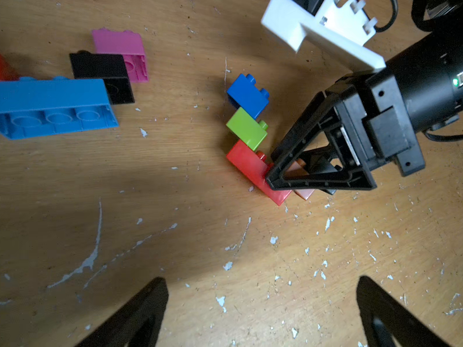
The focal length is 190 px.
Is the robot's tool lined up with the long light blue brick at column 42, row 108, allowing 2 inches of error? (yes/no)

No.

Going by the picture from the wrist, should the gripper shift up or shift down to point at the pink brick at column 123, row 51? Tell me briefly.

The gripper should go up.

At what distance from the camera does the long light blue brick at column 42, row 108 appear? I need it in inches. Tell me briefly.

Estimated at 4.7 inches.

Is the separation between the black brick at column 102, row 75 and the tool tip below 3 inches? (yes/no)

No.

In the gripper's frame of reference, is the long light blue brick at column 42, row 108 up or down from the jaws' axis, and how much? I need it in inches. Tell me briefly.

The gripper should go 2.7 inches up.

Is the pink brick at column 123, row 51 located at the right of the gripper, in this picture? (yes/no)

No.

